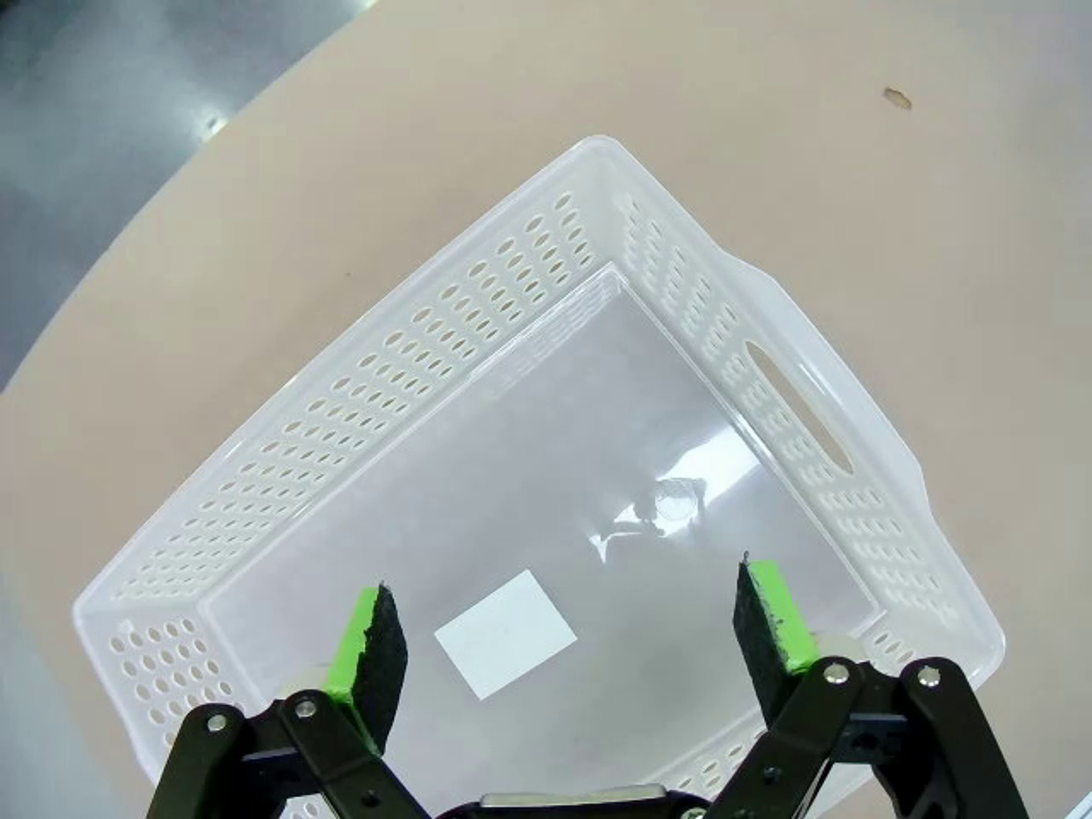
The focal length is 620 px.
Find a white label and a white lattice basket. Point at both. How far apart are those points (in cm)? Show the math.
White label: pixel (509, 632), depth ≈ 24.6 cm
White lattice basket: pixel (582, 371), depth ≈ 25.1 cm
Difference in the image plane ≈ 11.2 cm
Depth difference = 25.1 - 24.6 = 0.5 cm
Total distance = √(difference in the image plane² + depth difference²) = √(11.2² + 0.5²) = 11.2 cm
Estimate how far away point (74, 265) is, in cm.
137.6
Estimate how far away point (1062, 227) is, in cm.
21.7
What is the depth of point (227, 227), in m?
0.29
